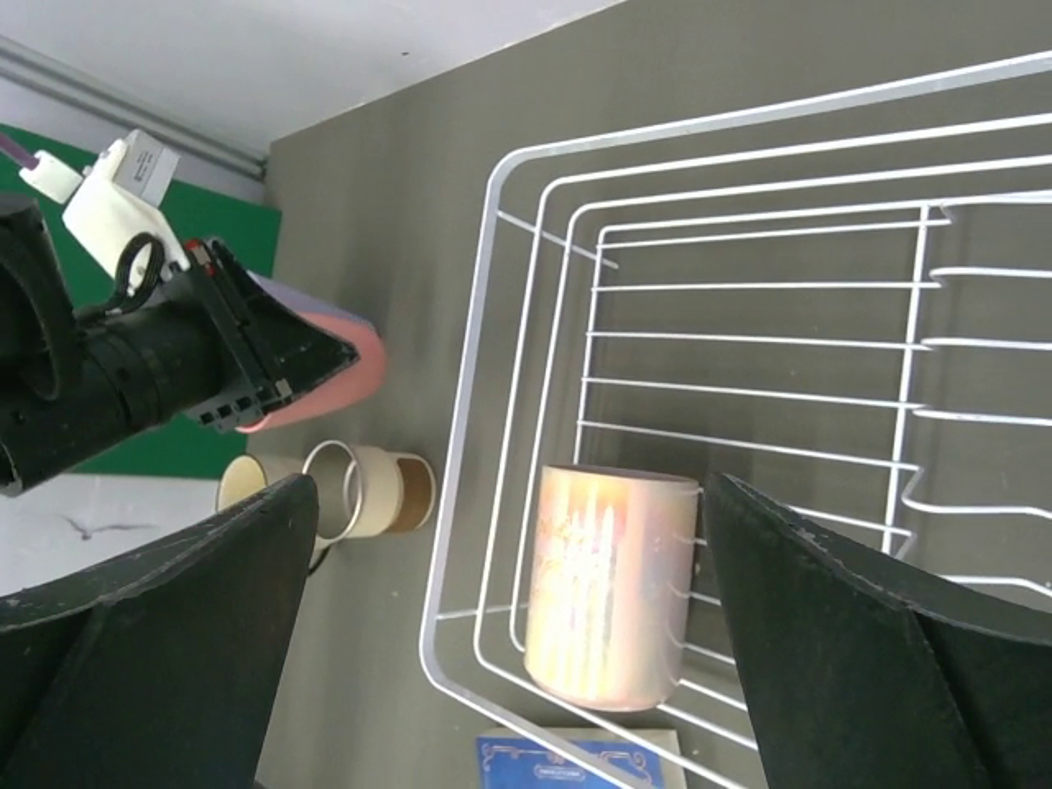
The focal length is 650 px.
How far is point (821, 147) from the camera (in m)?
0.334
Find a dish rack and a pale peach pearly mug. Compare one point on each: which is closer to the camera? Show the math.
Dish rack: pixel (875, 258), depth ≈ 34.8 cm
Pale peach pearly mug: pixel (615, 526), depth ≈ 31.4 cm
Depths: 31.4 < 34.8
Closer: pale peach pearly mug
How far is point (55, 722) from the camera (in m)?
0.067
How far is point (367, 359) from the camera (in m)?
0.481
